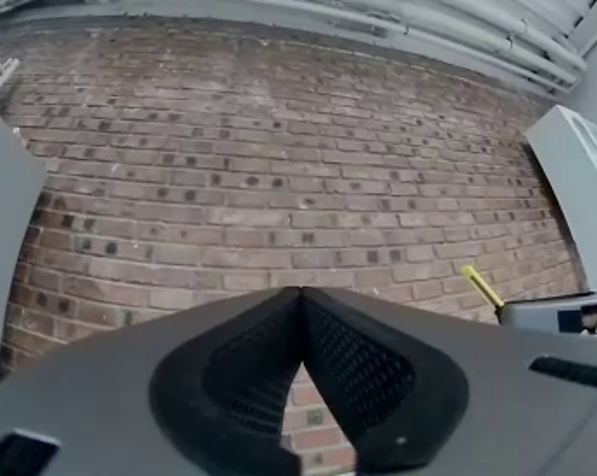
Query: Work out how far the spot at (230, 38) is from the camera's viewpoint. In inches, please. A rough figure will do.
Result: That's 39 in.
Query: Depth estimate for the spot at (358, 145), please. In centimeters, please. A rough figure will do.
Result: It's about 92 cm away.
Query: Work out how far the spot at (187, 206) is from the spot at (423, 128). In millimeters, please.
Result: Close to 1031 mm.
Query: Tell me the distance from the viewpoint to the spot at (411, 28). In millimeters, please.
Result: About 1078 mm from the camera.
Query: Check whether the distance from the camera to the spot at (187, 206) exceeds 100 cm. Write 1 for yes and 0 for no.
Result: 0
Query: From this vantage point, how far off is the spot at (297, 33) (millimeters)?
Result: Looks like 1097 mm.
